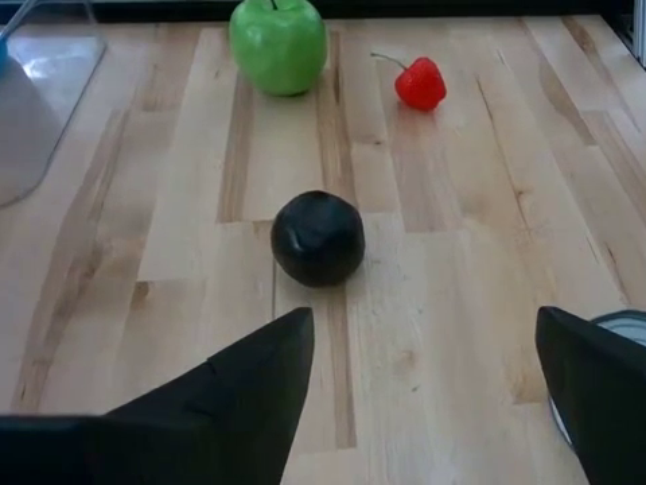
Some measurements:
how far is the black round fruit in front of gripper along the direction its pointing
Report lengths in meters.
0.135 m
Looking at the image, is the black round fruit situated on the gripper's left or right?
left
